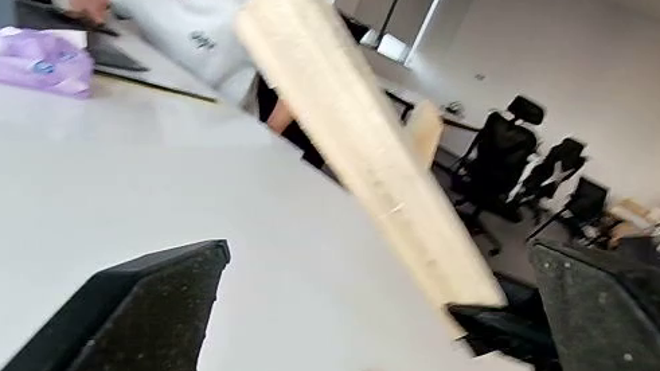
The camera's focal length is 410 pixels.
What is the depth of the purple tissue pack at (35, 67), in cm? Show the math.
Physical size ≈ 8.2 cm
Edges: (33, 88), (41, 31)
Size in pixels = √((41 - 33)² + (88 - 31)²) = 58 px
Distance = focal length · physical size / size in pixels = 410 · 8.2 / 58 = 58.0 cm
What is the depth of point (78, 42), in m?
0.615
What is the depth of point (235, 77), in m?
1.134
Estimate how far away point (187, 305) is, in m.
0.077
